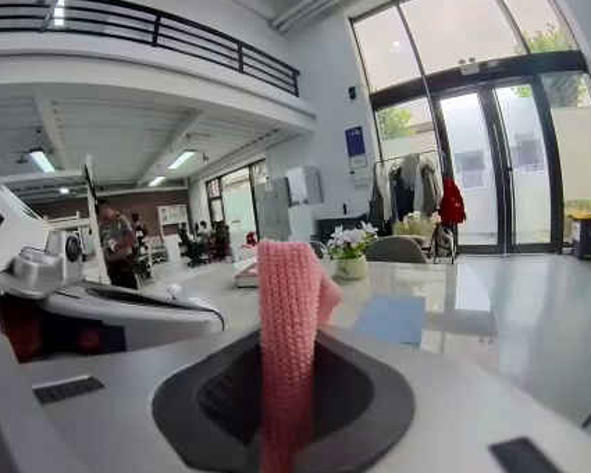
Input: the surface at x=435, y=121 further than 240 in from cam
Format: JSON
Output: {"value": false}
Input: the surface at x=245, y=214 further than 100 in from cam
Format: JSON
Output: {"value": true}
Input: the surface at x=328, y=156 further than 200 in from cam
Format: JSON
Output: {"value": false}
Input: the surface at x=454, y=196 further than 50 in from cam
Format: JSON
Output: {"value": true}
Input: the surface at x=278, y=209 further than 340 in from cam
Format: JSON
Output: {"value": false}
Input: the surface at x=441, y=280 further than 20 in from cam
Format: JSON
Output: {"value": true}
